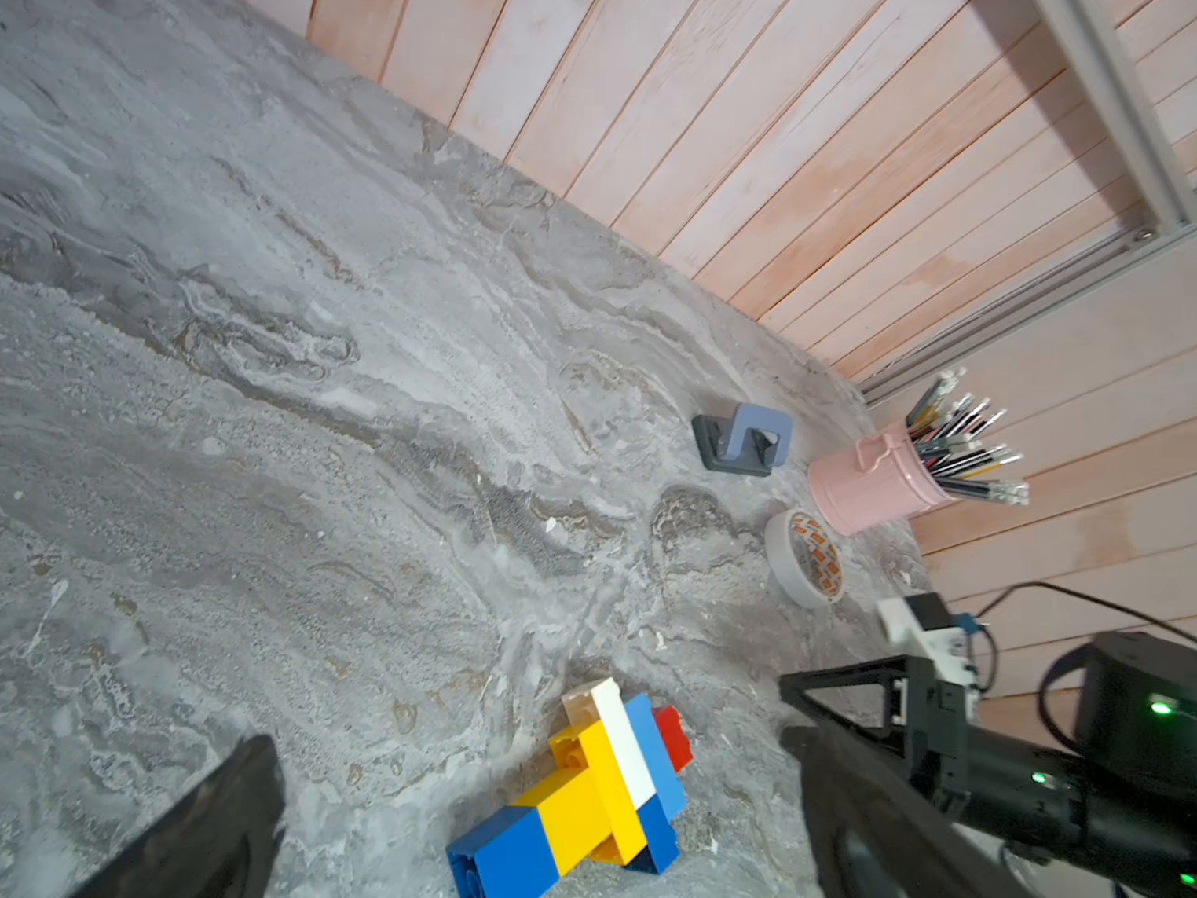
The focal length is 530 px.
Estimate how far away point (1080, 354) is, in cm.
67.7
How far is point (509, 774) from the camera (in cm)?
29.4
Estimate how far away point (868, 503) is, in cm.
56.7
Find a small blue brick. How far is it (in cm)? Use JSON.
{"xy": [501, 856], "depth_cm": 24.8}
